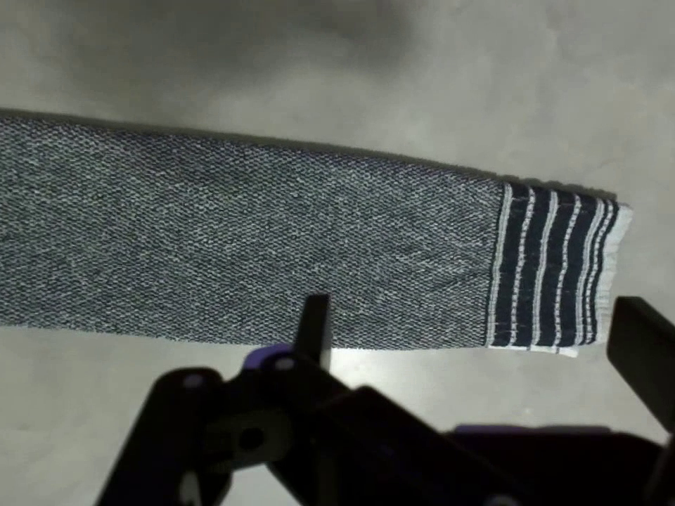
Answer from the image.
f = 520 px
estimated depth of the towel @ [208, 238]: 382 mm
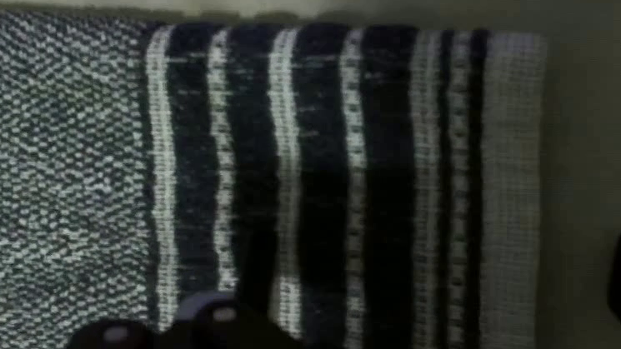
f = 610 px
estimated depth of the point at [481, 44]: 149 mm
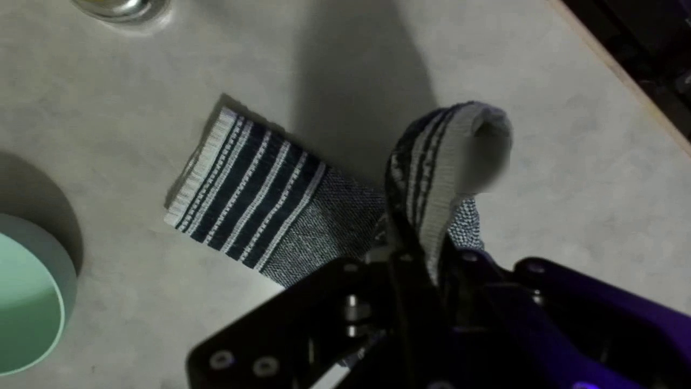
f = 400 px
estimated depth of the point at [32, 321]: 395 mm
